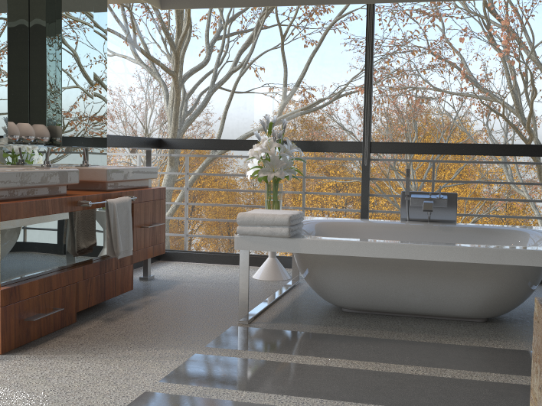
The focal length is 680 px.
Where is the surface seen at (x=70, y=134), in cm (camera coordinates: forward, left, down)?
(452, 132, -45)

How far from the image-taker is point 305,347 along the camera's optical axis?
11.1 feet

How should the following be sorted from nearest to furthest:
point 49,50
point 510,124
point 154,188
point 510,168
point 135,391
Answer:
point 135,391
point 49,50
point 154,188
point 510,124
point 510,168

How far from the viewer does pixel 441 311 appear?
3940 mm

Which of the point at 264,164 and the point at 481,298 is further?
the point at 264,164

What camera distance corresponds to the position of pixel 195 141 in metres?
5.89

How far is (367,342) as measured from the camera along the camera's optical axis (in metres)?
3.51

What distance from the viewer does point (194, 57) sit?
27.3 feet

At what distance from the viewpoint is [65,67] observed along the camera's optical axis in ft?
14.5

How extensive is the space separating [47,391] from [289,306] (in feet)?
6.19

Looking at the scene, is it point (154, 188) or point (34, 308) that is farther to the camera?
point (154, 188)

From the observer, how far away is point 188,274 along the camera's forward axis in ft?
17.7

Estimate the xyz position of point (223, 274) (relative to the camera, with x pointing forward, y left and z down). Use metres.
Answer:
(5.43, 0.38, 0.57)

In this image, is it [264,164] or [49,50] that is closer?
[49,50]

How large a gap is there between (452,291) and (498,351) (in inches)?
20.2

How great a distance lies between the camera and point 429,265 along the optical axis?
377cm

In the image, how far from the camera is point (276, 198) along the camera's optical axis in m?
5.21

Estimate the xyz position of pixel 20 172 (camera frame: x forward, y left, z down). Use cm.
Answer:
(338, 123, -15)

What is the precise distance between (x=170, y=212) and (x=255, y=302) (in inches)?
584

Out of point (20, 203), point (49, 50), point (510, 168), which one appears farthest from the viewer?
point (510, 168)

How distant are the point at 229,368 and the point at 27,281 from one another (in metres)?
1.13

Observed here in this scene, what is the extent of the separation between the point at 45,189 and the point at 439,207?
8.85 ft

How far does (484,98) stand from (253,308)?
49.8 ft
